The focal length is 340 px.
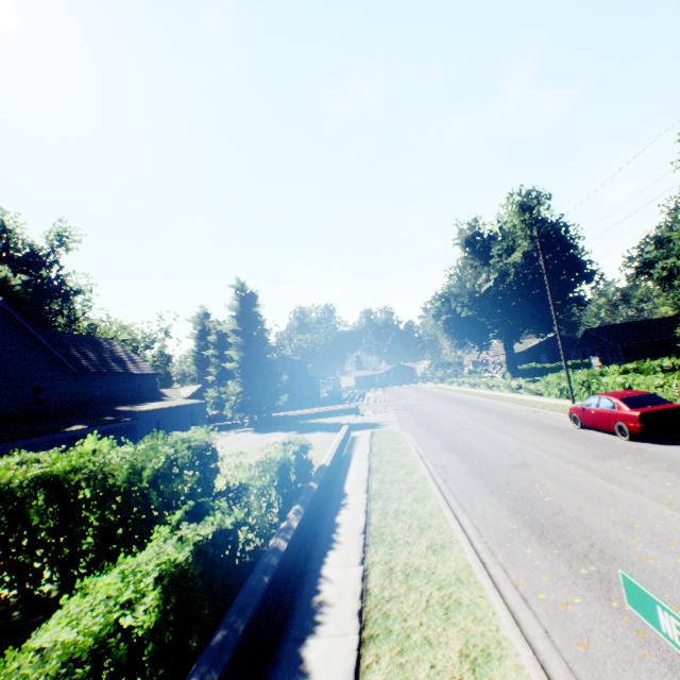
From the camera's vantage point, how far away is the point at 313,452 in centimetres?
1856

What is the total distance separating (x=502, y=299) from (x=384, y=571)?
127ft

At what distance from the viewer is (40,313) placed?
3084 cm

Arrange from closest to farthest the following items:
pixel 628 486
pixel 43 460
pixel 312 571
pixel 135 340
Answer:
pixel 312 571 → pixel 43 460 → pixel 628 486 → pixel 135 340

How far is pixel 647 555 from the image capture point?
19.0ft

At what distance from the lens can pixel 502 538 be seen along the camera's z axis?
7.00 m

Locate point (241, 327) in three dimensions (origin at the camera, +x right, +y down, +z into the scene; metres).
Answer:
(-10.42, -1.29, 36.03)

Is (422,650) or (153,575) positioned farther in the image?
(422,650)

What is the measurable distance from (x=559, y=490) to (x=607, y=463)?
289cm

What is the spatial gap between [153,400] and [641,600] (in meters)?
36.0

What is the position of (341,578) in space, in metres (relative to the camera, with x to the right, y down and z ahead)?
(0.03, 4.32, 6.15)

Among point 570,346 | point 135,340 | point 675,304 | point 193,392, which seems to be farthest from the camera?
point 675,304

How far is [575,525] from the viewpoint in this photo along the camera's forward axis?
7090 millimetres

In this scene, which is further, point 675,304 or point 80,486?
point 675,304

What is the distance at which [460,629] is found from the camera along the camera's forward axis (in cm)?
458

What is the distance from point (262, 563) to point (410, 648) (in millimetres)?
2488

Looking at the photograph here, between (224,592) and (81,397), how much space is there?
27436 mm

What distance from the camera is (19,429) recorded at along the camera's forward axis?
708 inches

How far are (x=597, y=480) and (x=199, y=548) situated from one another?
1012 cm

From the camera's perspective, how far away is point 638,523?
22.4 feet

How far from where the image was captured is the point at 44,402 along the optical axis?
23141 mm

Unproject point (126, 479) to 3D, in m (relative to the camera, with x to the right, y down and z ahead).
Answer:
(-3.98, 2.61, 6.36)

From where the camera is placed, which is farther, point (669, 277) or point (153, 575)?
point (669, 277)
